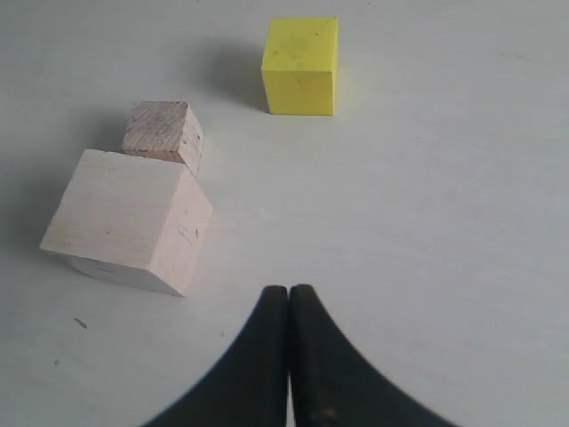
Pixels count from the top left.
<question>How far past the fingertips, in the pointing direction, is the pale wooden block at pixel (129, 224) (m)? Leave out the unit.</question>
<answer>0.172</answer>
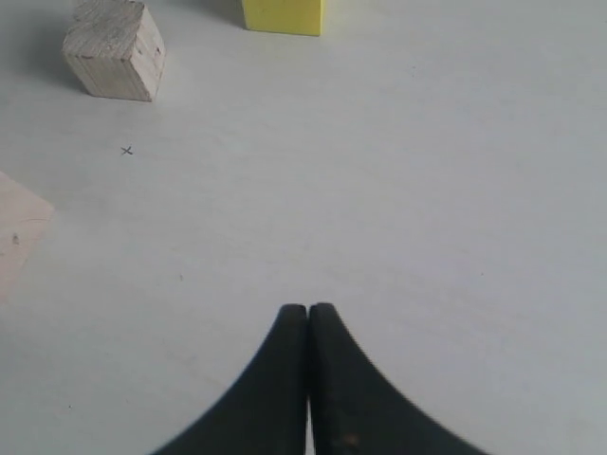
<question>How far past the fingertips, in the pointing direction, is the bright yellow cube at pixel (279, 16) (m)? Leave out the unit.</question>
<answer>0.291</answer>
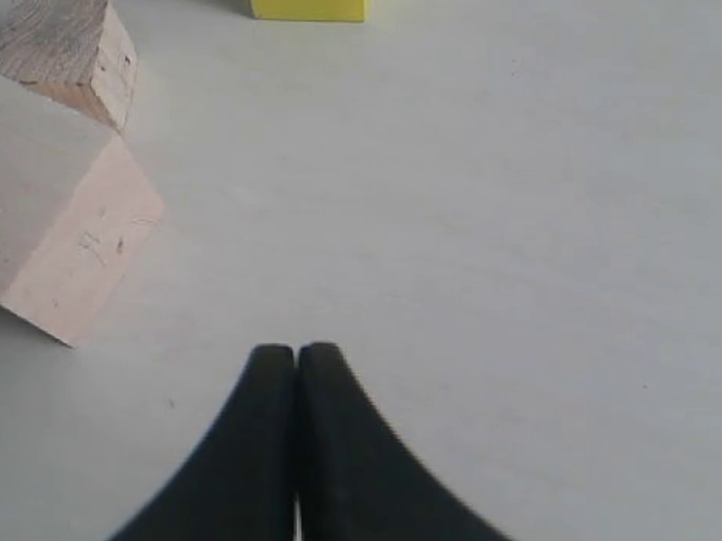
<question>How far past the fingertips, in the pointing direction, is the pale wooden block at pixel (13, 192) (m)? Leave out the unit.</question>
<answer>0.177</answer>
